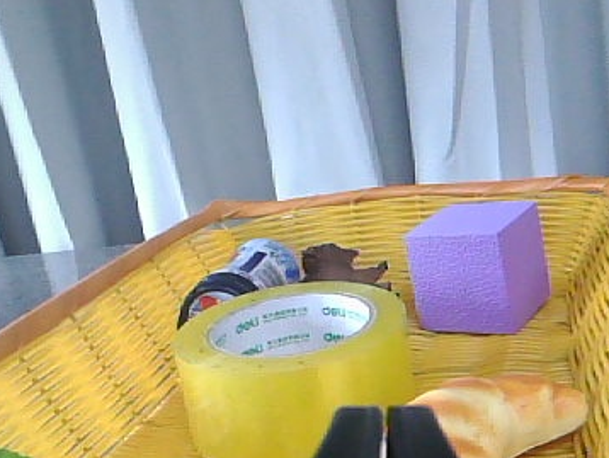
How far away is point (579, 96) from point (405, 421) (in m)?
0.68

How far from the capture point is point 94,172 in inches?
33.83

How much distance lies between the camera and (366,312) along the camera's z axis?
407 millimetres

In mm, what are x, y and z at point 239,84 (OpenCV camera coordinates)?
(-60, -134, 796)

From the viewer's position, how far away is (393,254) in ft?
1.87

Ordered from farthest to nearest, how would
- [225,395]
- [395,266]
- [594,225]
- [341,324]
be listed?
[395,266]
[594,225]
[341,324]
[225,395]

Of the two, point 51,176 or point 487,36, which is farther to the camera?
point 51,176

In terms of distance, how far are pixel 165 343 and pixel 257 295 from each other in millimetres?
69

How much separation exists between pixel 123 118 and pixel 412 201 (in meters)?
0.35

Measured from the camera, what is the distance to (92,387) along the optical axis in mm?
415

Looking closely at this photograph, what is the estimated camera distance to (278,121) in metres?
0.78

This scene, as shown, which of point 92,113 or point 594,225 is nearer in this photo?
point 594,225

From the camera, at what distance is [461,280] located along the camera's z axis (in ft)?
1.51

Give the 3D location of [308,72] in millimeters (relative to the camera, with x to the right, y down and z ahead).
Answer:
(4, -138, 752)

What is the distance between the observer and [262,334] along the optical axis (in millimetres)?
438

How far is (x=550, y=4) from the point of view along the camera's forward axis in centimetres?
69.8

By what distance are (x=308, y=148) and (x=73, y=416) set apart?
0.42 metres

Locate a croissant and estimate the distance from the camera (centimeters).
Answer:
(499,414), 31.7 centimeters
